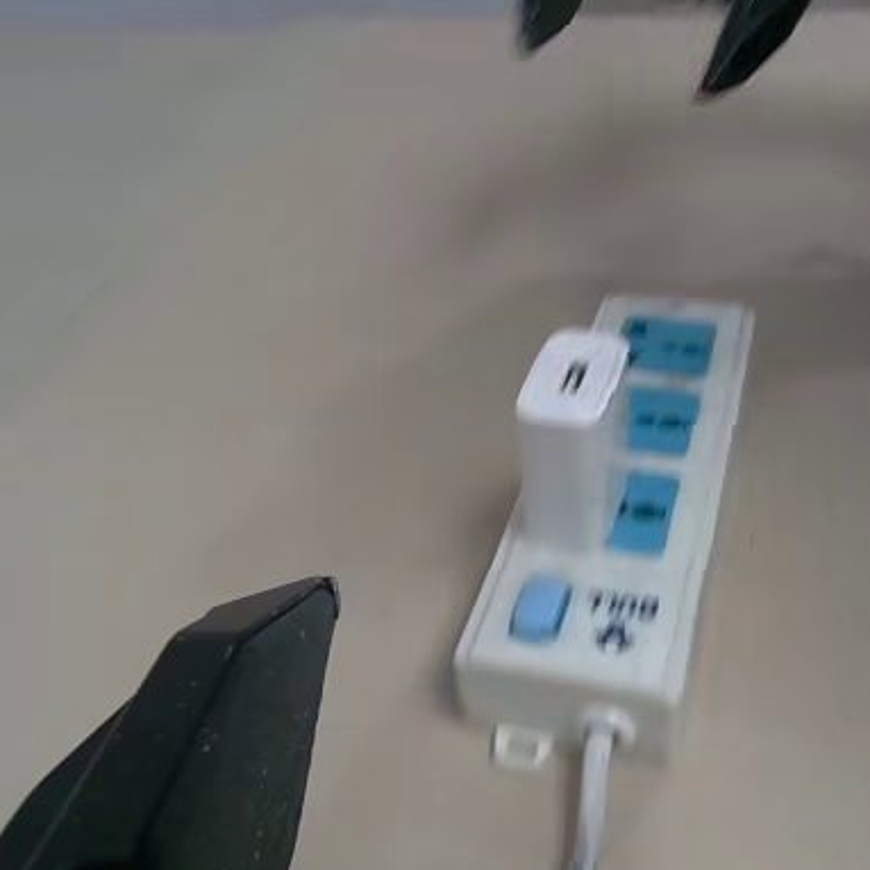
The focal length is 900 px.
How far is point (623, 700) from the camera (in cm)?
19.9
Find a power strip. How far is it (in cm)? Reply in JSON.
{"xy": [582, 618], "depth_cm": 20.8}
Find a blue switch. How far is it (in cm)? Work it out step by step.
Position in the image: (537, 614)
Endpoints: (529, 641), (551, 576)
Size in pixels = √((551 − 529)² + (641 − 576)²) = 69 px
True size ≈ 1.6 cm
Distance from the camera = focal length × true size / size in pixels = 900 × 1.6 / 69 = 20.9 cm
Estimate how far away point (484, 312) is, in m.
0.332
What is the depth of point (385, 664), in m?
0.235
